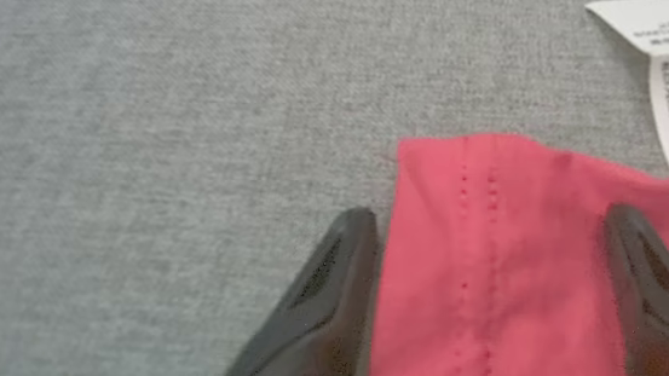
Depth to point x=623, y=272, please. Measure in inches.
3.3
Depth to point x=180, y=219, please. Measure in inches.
4.4
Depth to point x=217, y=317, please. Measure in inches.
3.9
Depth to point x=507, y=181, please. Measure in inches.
3.9
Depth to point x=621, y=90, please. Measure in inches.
4.5
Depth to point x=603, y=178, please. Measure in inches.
3.9
